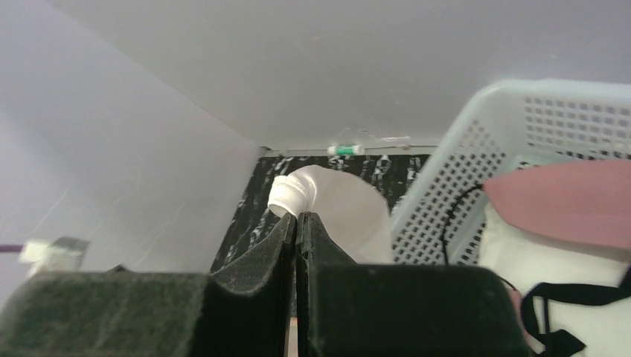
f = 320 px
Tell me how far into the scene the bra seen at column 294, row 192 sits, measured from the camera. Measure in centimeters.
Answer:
The camera is 16.1 cm from the bra seen at column 294, row 192.
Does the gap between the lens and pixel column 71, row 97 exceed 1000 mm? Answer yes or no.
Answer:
no
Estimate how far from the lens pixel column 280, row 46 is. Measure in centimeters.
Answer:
Around 45.7 cm.
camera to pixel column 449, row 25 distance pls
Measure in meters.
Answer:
Depth: 0.328 m.
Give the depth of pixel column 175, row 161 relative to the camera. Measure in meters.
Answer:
Somewhere near 0.717 m.
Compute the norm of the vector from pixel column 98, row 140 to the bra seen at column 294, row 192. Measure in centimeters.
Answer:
I'd say 61.5 cm.
